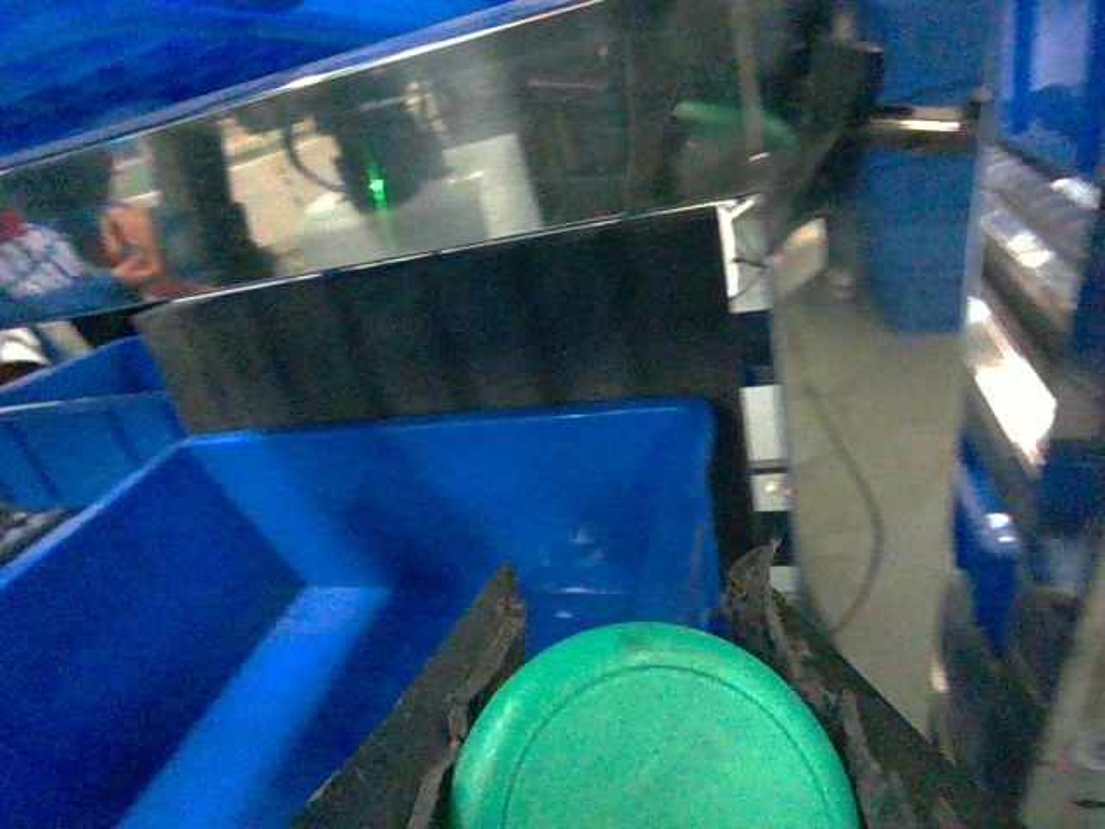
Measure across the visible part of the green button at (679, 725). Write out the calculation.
Real span ~ 3.5 cm
Edges: (473, 725), (820, 725)
Span in the image = 820 - 473 = 347 px
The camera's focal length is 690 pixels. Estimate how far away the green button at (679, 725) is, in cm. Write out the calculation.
Distance = focal length * real span / span in the image = 690 * 3.5 / 347 = 7.0 cm
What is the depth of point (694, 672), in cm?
7.2
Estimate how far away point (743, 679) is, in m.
0.072
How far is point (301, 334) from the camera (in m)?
0.517
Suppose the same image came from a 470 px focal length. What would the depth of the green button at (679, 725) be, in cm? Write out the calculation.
Distance = focal length * real span / span in the image = 470 * 3.5 / 347 = 4.7 cm
